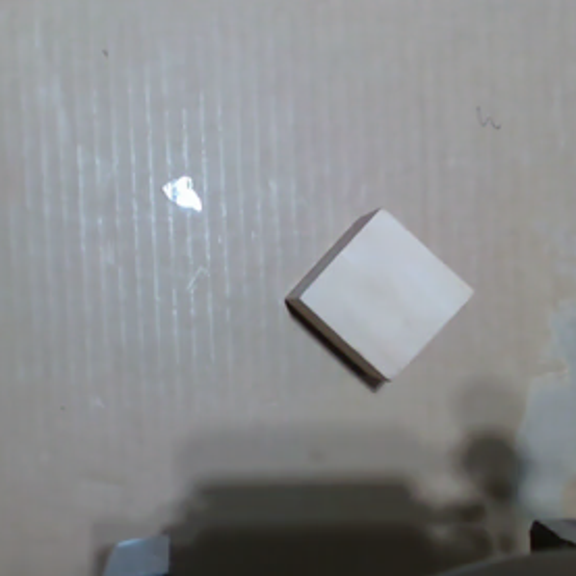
the block at (379,298) physical width = 2.1 inches
estimated depth of the block at (379,298) = 14.5 inches
